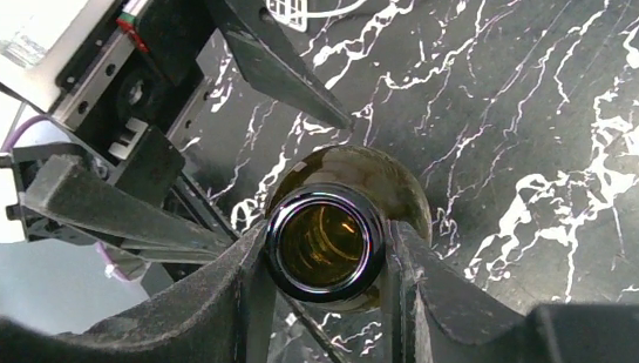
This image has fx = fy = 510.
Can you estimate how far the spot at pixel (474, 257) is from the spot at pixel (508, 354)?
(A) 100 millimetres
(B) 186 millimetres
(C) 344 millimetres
(C) 344 millimetres
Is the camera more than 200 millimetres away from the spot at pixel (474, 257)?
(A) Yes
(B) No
(A) Yes
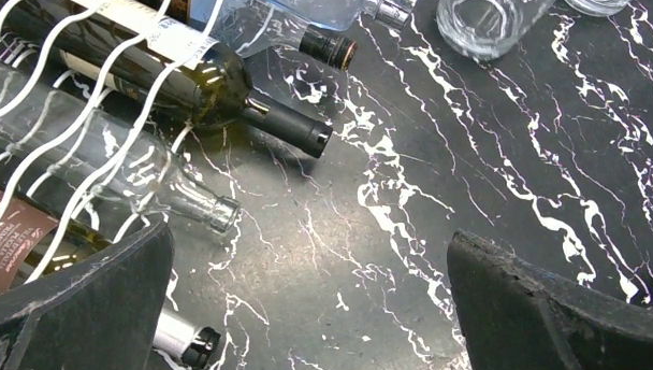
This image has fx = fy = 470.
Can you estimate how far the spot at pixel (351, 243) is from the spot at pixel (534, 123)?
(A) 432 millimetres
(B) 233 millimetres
(B) 233 millimetres
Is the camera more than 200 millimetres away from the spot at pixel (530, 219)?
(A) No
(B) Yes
(B) Yes
